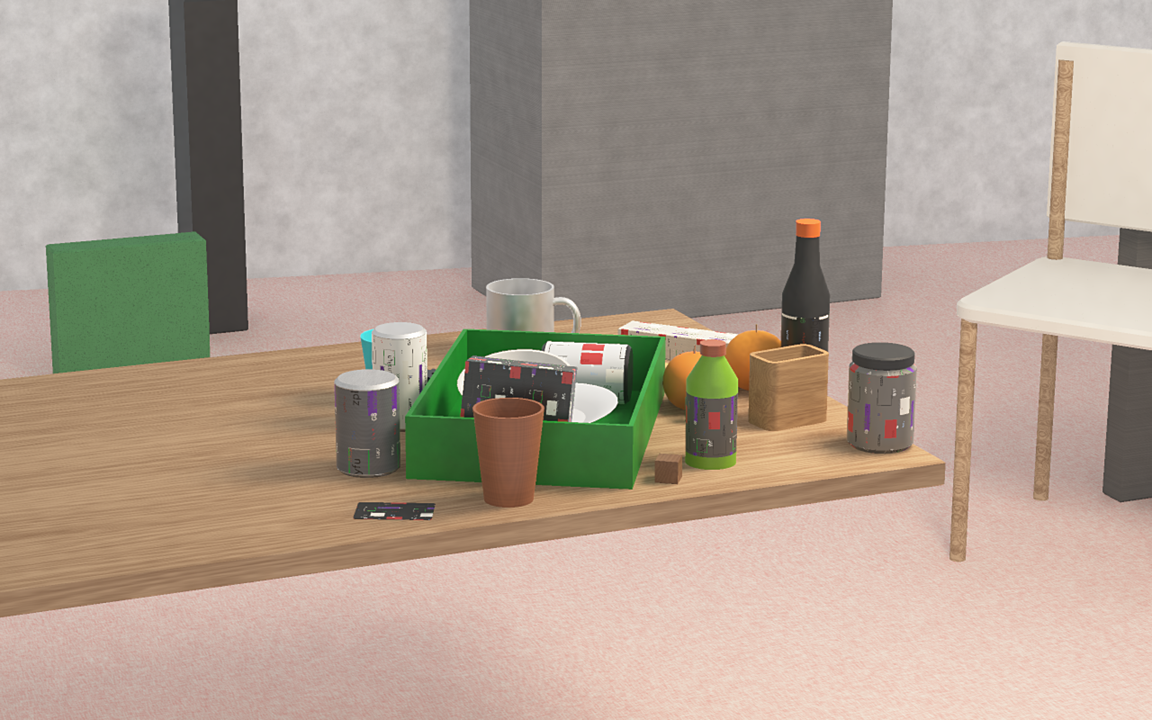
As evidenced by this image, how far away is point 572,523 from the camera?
8.948 ft

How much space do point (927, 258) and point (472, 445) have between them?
3773 mm

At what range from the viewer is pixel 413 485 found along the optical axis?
280.8 cm

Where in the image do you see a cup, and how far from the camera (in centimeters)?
(508, 449), 271.0 centimeters

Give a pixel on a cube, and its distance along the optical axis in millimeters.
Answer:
[668,469], 2813 millimeters

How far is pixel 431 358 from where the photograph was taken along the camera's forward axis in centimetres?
330.9

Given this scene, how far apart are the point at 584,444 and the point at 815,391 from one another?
37.2cm

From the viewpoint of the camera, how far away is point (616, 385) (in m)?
3.051

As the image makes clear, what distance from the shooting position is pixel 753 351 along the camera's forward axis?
313.0cm

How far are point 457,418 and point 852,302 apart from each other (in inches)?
129.47

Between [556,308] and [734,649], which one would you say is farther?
[556,308]

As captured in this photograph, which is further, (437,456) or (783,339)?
(783,339)

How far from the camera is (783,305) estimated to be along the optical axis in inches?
121.73

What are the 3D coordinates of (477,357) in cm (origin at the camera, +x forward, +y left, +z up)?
(288.4, 11.5, 0.3)

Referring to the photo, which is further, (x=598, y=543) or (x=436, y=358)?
(x=598, y=543)

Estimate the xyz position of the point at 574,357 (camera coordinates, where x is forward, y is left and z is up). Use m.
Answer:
(3.060, 0.002, 0.003)

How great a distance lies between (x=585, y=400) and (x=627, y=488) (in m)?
0.227

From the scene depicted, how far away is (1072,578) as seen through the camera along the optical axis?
4.215m

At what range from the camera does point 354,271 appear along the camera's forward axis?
245.87 inches
